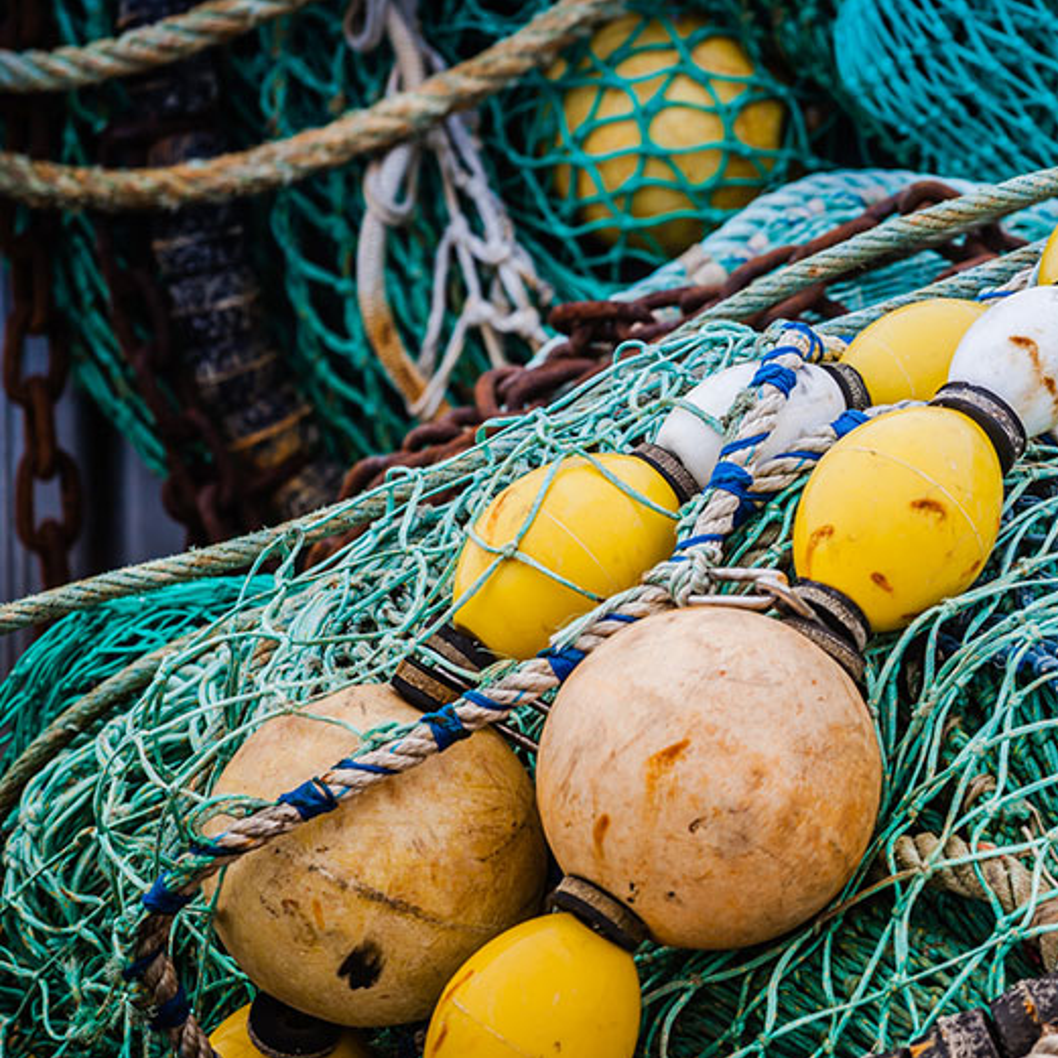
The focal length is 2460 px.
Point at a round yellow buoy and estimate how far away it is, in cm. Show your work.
Pixel: (376, 866)
Edges: (250, 975), (510, 752)
Size in pixels = √((510 - 250)² + (975 - 752)²) = 343 px
Real size ≈ 19.9 cm
Depth = focal length · real size / size in pixels = 2460 · 19.9 / 343 = 142.7 cm
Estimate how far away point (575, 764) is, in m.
1.386
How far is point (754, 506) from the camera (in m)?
1.561
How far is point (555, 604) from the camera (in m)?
1.529
